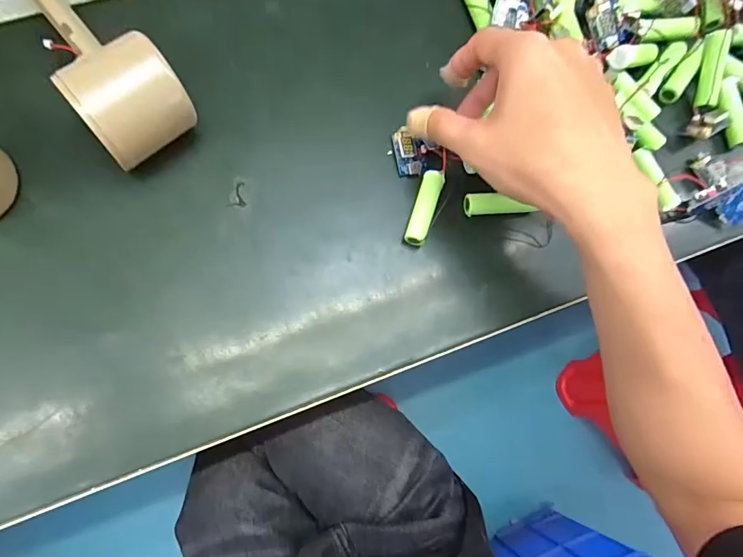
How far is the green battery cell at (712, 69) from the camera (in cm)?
32.6
